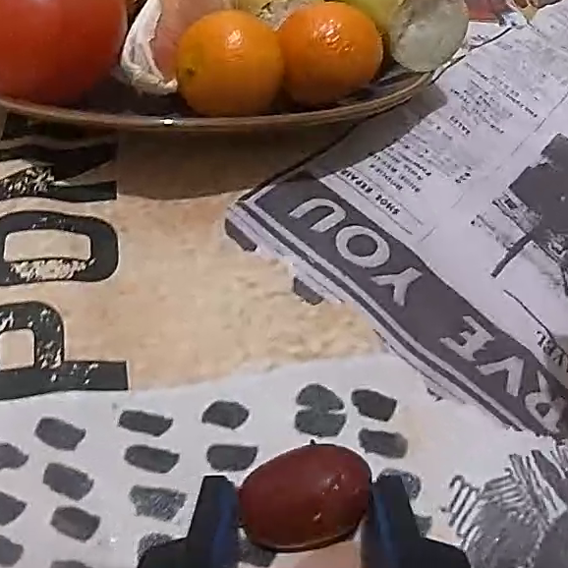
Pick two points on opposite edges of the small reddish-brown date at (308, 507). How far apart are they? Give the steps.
Real span ≈ 2.1 cm
Opposite edges: (289, 450), (322, 548)
Span in the image = √((322 − 289)² + (548 − 450)²) = 103 px
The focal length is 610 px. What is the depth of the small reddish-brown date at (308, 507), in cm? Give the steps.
Distance = focal length × real span ÷ span in the image = 610 × 2.1 ÷ 103 = 12.4 cm
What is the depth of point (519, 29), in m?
0.270
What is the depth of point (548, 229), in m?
0.193
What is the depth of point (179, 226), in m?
0.169
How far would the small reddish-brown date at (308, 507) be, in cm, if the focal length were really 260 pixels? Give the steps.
Distance = focal length × real span ÷ span in the image = 260 × 2.1 ÷ 103 = 5.3 cm
